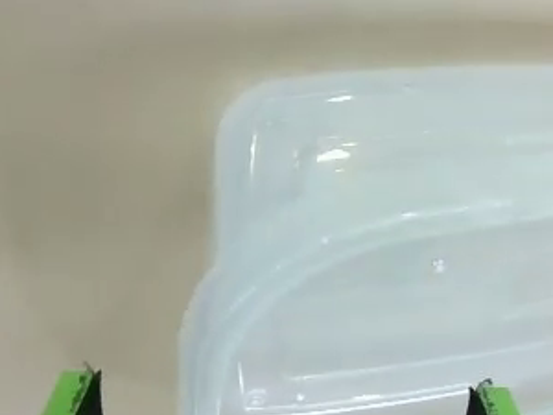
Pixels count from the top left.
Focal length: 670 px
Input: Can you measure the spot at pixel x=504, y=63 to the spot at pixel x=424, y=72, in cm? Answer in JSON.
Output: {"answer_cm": 3.0}
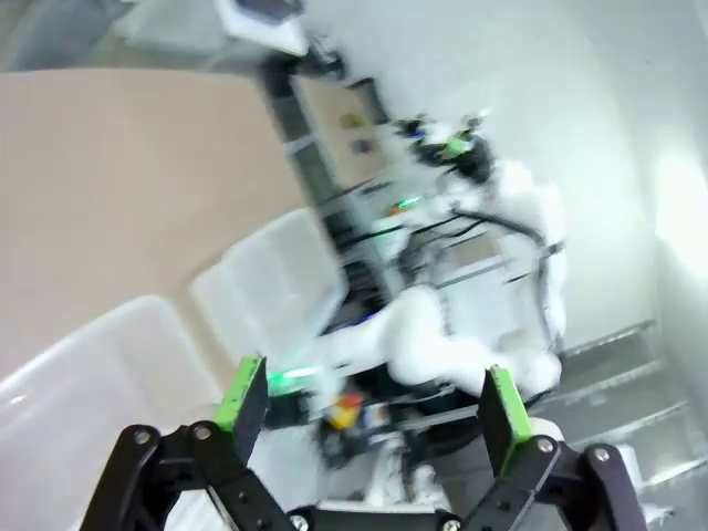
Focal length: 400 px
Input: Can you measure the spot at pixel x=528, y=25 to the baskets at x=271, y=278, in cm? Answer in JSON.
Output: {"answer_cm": 284.6}
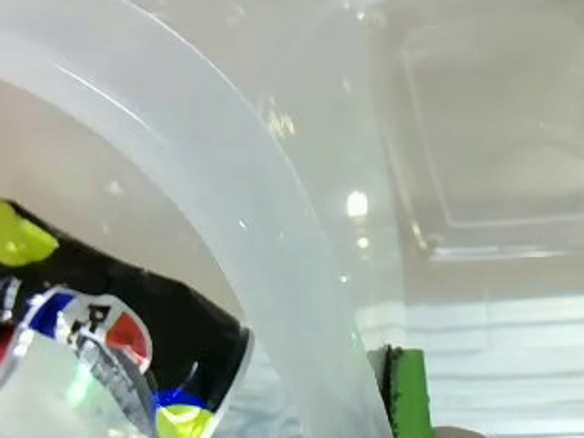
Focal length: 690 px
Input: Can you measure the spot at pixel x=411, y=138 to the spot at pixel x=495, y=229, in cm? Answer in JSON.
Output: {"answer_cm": 7.0}
